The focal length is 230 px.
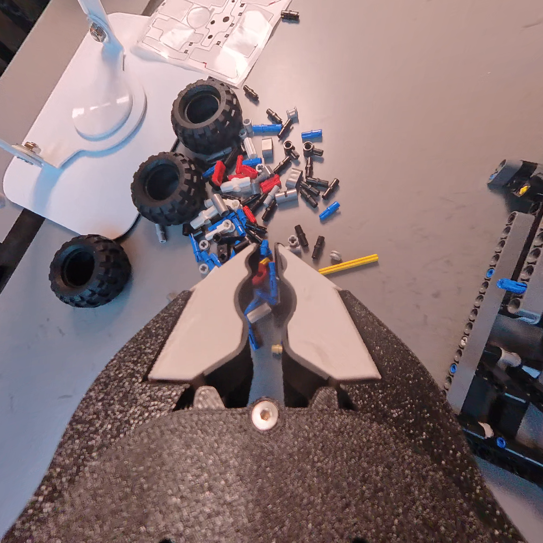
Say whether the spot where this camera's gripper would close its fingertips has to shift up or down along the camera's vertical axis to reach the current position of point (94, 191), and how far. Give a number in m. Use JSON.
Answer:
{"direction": "up", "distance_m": 0.058}

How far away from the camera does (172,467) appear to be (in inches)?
1.74

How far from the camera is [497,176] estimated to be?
0.140 metres

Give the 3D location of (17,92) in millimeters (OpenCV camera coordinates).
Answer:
(-285, -201, 255)

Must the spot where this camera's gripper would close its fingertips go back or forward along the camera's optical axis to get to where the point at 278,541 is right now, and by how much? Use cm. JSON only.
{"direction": "back", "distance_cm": 11.6}

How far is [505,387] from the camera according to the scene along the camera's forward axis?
0.104m

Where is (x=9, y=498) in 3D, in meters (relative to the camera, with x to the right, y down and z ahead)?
(-0.194, 0.168, 0.169)

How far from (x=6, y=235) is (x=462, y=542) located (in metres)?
0.349

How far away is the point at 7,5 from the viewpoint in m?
1.010

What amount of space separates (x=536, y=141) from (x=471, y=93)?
0.173ft

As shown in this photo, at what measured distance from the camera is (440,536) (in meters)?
0.037

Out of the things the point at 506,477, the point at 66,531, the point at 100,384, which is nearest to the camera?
the point at 66,531

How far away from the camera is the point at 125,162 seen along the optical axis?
20.4 centimetres

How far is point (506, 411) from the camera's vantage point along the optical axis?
0.381 ft

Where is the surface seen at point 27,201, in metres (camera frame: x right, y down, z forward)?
(-0.232, -0.066, 0.217)

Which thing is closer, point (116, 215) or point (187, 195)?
point (187, 195)

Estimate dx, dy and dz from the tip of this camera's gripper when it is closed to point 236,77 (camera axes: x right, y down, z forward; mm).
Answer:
(-31, -156, 48)

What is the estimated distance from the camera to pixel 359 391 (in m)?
0.061

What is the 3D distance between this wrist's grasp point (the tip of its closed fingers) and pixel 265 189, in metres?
0.053

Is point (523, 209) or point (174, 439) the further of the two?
point (523, 209)

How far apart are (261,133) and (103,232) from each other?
0.516 ft

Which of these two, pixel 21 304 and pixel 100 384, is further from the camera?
pixel 21 304

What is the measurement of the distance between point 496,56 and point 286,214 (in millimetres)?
185

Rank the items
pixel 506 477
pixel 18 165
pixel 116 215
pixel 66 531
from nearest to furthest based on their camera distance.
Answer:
pixel 66 531 → pixel 506 477 → pixel 116 215 → pixel 18 165

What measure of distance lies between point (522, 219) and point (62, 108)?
0.386 metres

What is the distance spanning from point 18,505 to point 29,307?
0.478 feet

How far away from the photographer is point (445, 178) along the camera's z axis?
0.503ft
